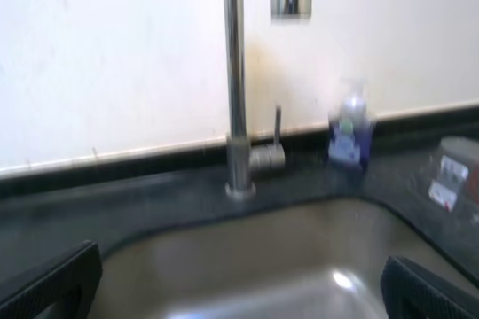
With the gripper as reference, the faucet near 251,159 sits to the right.
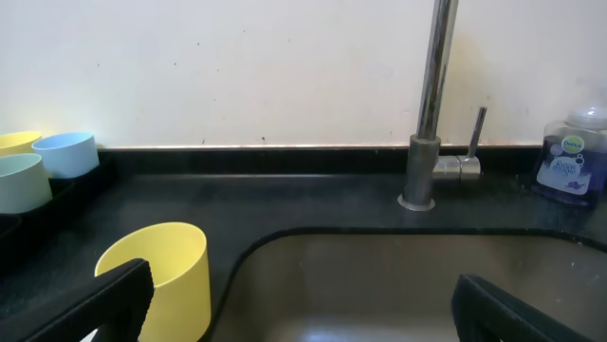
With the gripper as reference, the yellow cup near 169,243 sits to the left.
